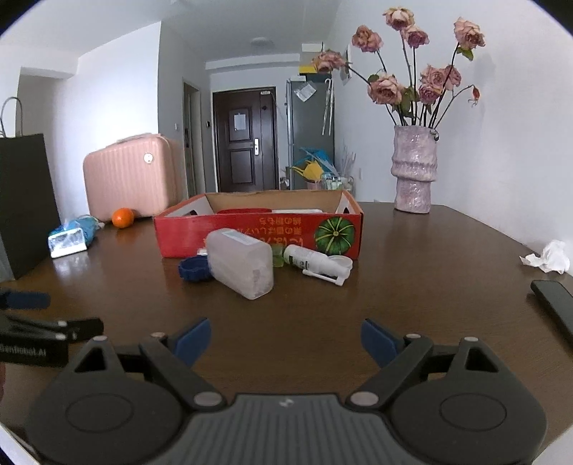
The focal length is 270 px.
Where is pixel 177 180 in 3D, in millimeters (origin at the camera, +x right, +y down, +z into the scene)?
(-329, -233, 725)

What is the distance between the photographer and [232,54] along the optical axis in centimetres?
343.6

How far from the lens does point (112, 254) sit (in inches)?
17.55

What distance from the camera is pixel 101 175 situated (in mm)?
616

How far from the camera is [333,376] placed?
18.9 cm

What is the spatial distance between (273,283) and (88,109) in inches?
142.36

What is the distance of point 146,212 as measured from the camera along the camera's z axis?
0.679m

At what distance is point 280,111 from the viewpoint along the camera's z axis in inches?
170.54

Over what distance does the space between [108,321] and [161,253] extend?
184mm

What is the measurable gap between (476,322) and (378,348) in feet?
0.673

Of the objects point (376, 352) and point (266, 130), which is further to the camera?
point (266, 130)

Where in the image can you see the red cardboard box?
(258,233)

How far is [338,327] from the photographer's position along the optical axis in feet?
0.809

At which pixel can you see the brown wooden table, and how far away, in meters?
(412, 304), 0.275 meters

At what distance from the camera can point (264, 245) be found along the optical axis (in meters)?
0.284

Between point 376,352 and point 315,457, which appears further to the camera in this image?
point 376,352

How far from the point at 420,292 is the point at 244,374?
227 millimetres

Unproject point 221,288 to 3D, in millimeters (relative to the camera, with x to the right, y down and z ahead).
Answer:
(-83, 38, 323)

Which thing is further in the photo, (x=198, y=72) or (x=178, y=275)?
(x=198, y=72)
